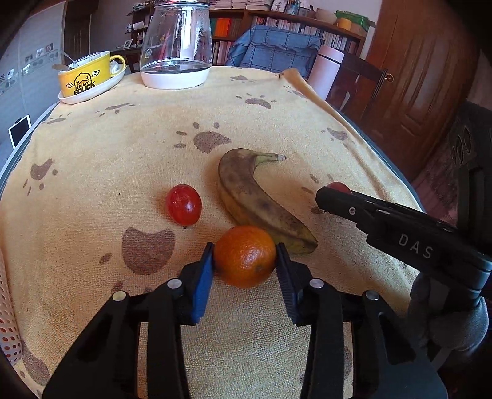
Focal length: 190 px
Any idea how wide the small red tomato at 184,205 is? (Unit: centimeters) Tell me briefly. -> The small red tomato at 184,205 measures 2.5 cm across.
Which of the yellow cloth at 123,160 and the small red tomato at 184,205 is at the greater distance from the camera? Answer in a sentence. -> For the yellow cloth at 123,160 versus the small red tomato at 184,205, the deeper object is the yellow cloth.
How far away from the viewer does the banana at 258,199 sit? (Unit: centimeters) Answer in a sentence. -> From the viewpoint of this photo, the banana at 258,199 is 13.3 cm away.
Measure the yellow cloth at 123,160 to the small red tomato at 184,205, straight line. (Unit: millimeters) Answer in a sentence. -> The real-world distance between the yellow cloth at 123,160 and the small red tomato at 184,205 is approximately 105 mm.
